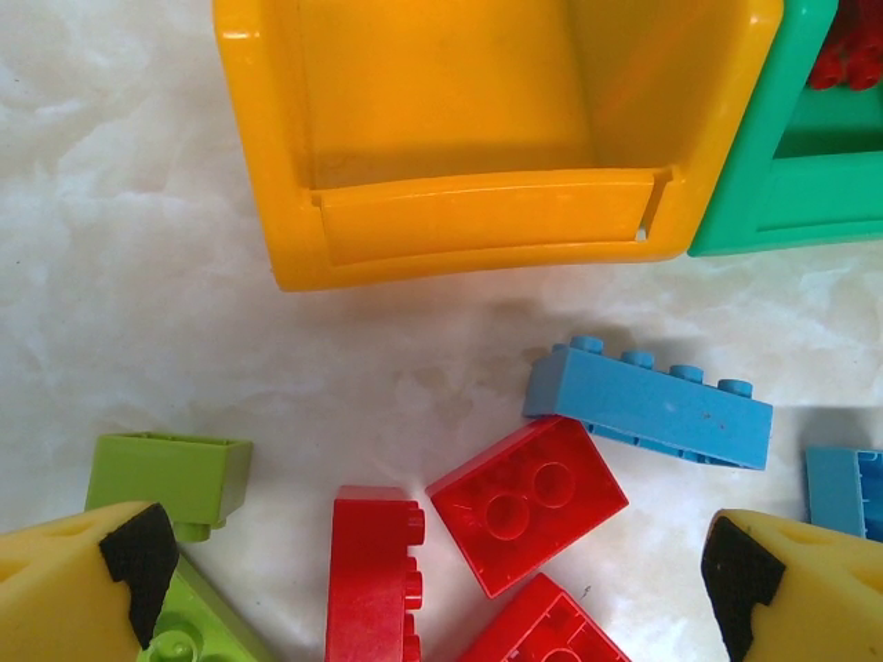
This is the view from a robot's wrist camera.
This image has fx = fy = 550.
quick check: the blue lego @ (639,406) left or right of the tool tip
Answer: right
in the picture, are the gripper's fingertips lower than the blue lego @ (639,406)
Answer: yes
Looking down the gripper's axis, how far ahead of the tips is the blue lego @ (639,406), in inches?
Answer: 2.2in
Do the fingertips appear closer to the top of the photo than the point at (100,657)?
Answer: yes
